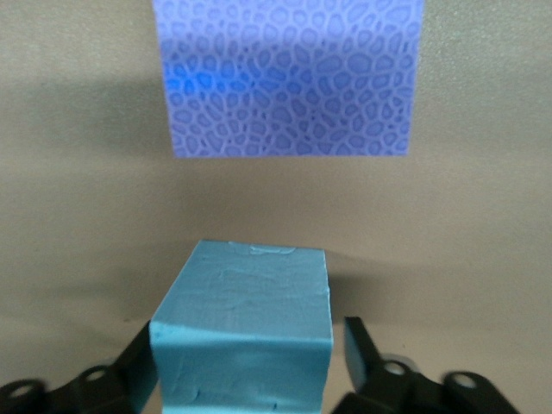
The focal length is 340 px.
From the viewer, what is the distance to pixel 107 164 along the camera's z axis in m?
0.149

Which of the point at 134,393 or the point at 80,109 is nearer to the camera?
the point at 134,393

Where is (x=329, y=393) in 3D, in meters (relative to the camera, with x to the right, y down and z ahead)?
(0.030, 0.108, 0.194)

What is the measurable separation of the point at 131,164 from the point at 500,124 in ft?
0.506

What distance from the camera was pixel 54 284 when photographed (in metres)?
0.177

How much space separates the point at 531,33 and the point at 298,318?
131 mm

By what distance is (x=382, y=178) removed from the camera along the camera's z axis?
141 mm

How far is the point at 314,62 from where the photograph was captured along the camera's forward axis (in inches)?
4.83

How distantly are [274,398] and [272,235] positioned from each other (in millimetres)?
67

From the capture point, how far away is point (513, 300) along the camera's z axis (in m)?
0.158

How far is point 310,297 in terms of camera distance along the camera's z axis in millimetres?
130

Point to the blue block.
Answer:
(241, 332)

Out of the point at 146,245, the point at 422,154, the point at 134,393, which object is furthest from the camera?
the point at 146,245

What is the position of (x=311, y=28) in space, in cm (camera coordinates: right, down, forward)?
(1.2, -6.4, 11.9)

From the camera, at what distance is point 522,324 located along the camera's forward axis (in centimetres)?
16.3

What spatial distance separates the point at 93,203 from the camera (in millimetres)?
157

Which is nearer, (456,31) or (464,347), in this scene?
(456,31)

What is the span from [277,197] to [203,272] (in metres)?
0.046
